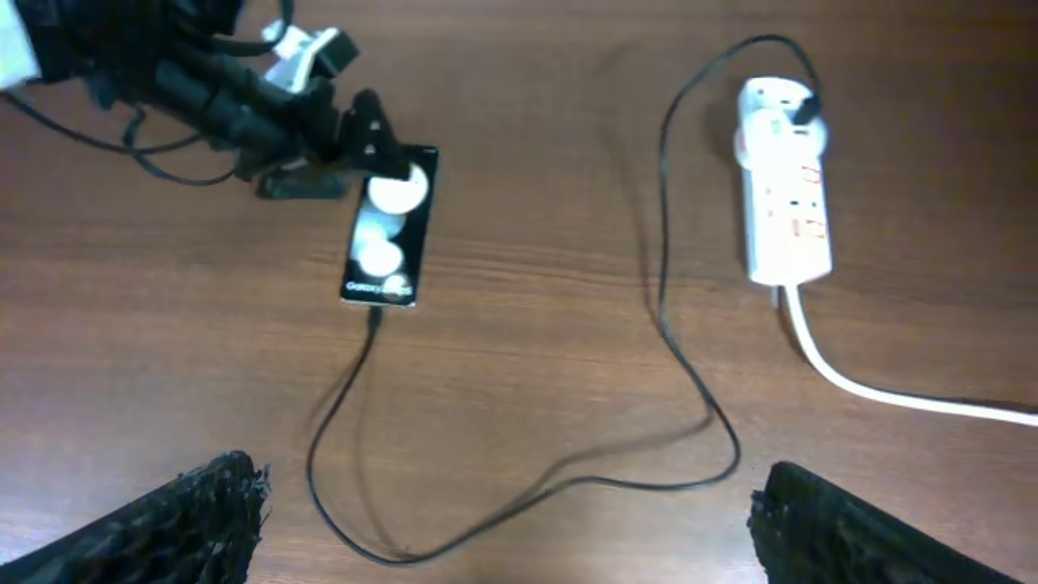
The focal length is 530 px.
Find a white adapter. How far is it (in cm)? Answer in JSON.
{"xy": [780, 146], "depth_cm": 46.0}
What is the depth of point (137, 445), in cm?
44.7
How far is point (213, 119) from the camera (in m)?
0.350
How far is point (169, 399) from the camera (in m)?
0.458
